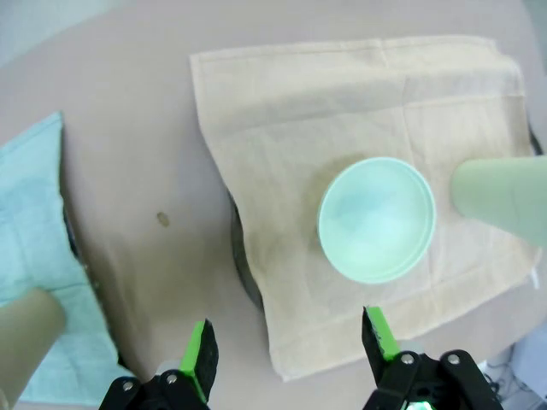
more distant: the point at <508, 134> or the point at <87, 392> = The point at <508, 134>.
depth of the mat at <282, 127> = 28.4 centimeters.
measured distance the bowl at <377, 219> to the mat at <282, 127> = 12.9 centimeters.
line length the point at <240, 22> to the point at <422, 367> = 30.2 centimeters.
farther from lens, the point at <371, 253> or the point at <422, 367> = The point at <371, 253>.
the bowl at <377, 219> depth estimate = 29.7 centimeters.
the point at <240, 22> depth estimate = 25.9 centimeters.
estimated depth of the point at <506, 144> = 34.3 centimeters.
